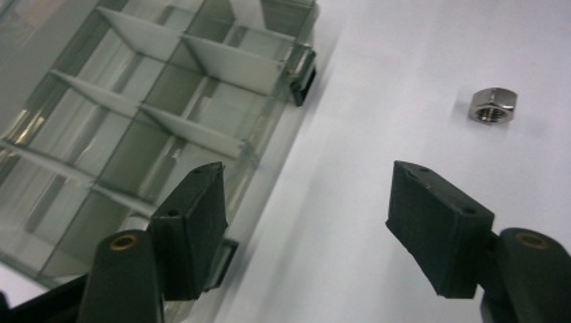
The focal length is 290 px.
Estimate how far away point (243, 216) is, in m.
0.175
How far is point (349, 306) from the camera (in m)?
0.156
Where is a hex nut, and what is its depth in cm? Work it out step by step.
Position in the image: (493, 105)
Edges: (488, 123), (497, 87)
Apparent size = √((497 − 488)² + (123 − 87)²) = 37 px
True size ≈ 2.2 cm
Distance = focal length × true size / apparent size = 290 × 2.2 / 37 = 17.2 cm
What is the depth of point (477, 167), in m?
0.171
